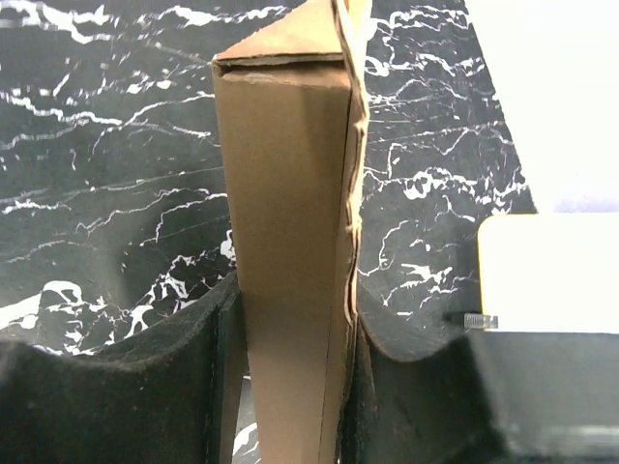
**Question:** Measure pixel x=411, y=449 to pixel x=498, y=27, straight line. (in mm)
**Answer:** 560

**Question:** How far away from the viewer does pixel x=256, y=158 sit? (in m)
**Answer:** 0.087

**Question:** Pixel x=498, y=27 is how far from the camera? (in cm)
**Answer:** 47.4

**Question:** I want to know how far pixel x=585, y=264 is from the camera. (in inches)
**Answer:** 13.9

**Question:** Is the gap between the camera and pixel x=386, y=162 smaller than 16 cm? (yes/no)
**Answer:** no

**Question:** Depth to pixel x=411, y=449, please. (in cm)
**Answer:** 5.0

